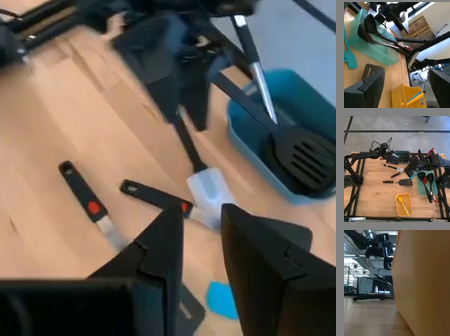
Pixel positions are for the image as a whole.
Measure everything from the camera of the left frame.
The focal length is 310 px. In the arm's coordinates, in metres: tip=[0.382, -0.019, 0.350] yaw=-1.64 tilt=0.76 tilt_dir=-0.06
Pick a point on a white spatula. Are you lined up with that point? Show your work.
White spatula: at (205, 194)
Going straight down, the gripper lands at: (185, 276)
Offset right in the image ≈ 0.033 m
Offset up in the image ≈ 0.123 m
Image right, in the arm's axes = (cos(yaw), sin(yaw)) = (cos(-1.64), sin(-1.64)) = (-0.069, -0.998)
Image up, in the arm's axes = (-sin(yaw), cos(yaw)) = (0.998, -0.069)
Move = offset right × image right + offset up × image up = 0.033 × (-0.069, -0.998) + 0.123 × (0.998, -0.069) = (0.120, -0.041) m
Goal = tip + move = (0.382, -0.019) + (0.120, -0.041) = (0.502, -0.060) m
Length of the move = √(0.120² + (-0.041)²) = 0.127 m
Lined up (within 0.02 m)? 0.127 ≥ 0.02, so no
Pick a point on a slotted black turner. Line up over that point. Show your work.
Slotted black turner: at (309, 158)
Going straight down, the gripper lands at: (185, 276)
Offset right in the image ≈ 0.195 m
Offset up in the image ≈ 0.175 m
Image right, in the arm's axes = (cos(yaw), sin(yaw)) = (cos(-1.64), sin(-1.64)) = (-0.069, -0.998)
Image up, in the arm's axes = (-sin(yaw), cos(yaw)) = (0.998, -0.069)
Move = offset right × image right + offset up × image up = 0.195 × (-0.069, -0.998) + 0.175 × (0.998, -0.069) = (0.161, -0.207) m
Goal = tip + move = (0.382, -0.019) + (0.161, -0.207) = (0.543, -0.226) m
Length of the move = √(0.161² + (-0.207)²) = 0.262 m
Lined up already (within 0.02 m)? 0.262 ≥ 0.02, so no
